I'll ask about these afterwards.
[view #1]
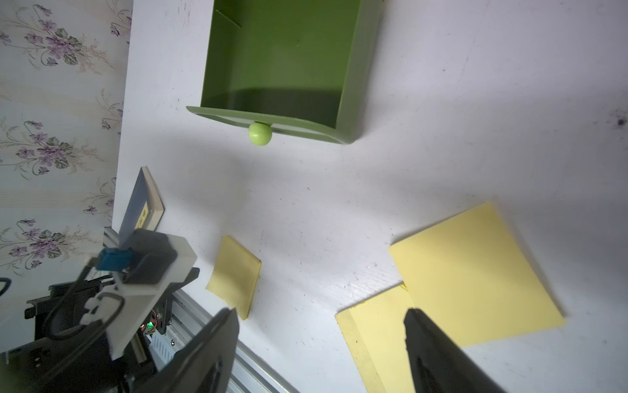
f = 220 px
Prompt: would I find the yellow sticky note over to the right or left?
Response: right

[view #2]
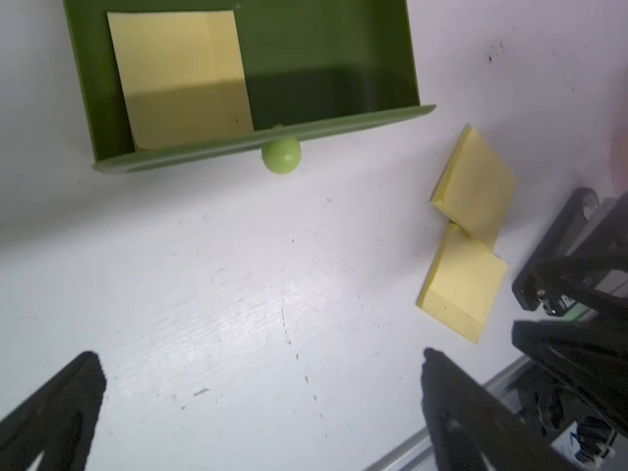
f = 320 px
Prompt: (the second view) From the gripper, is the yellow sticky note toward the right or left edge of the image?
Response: left

